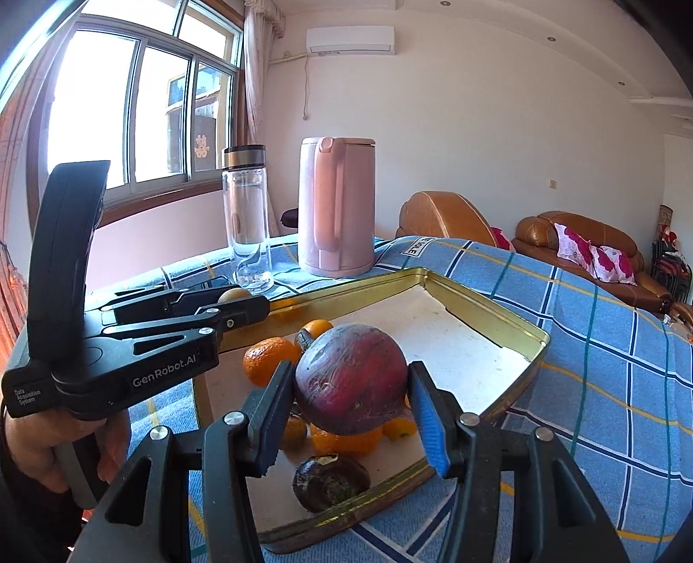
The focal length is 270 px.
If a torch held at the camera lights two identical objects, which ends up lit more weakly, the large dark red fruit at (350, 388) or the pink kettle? the pink kettle
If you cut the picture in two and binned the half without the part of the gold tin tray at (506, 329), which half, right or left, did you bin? left
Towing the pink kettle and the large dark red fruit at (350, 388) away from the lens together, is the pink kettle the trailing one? no
